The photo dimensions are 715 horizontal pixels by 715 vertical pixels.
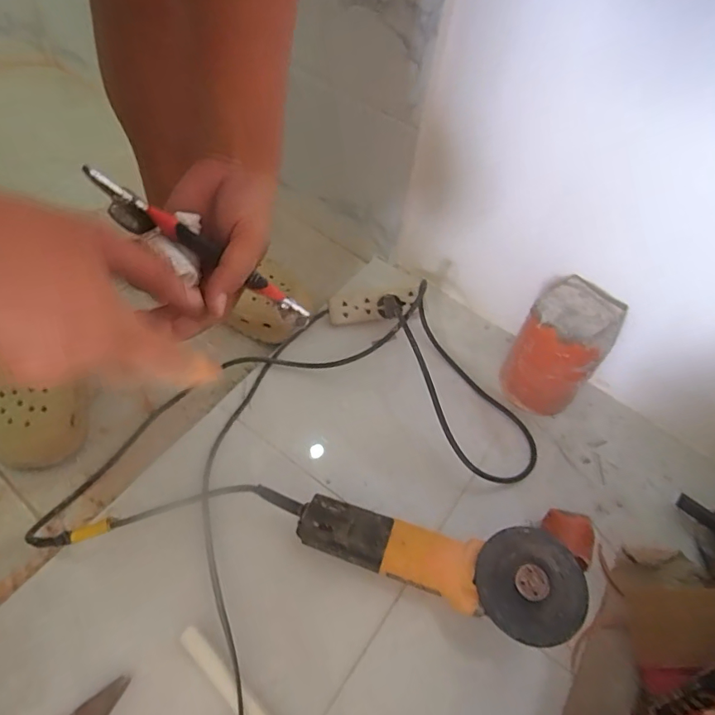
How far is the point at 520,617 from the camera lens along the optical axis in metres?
0.44

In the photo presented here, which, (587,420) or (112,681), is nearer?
(112,681)

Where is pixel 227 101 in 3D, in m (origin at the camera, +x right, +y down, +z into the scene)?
(-0.095, -0.188, 0.359)

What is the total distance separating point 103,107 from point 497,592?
51.83 inches

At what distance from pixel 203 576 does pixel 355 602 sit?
0.539ft

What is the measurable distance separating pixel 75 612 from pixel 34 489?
17.2cm

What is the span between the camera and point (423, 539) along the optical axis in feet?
1.66

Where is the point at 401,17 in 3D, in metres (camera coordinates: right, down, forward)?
(0.050, -0.385, 0.554)

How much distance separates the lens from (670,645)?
475mm

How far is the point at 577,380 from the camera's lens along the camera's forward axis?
2.028 ft

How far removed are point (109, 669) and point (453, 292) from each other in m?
0.65

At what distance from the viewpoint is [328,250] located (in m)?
0.89

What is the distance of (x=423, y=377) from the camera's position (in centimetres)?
60.6

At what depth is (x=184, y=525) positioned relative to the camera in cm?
56.5

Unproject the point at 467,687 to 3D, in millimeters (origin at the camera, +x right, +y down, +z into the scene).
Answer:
(110, 331, 491)

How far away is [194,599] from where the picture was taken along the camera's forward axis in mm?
510

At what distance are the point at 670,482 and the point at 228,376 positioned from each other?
0.60 metres

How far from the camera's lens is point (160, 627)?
496mm

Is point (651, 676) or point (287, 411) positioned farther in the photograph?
point (287, 411)

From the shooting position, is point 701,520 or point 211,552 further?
point 701,520

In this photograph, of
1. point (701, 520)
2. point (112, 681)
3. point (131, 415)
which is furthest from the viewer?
point (131, 415)

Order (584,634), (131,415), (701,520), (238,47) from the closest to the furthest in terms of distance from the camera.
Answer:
(238,47), (584,634), (701,520), (131,415)

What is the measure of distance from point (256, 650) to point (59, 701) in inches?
7.08
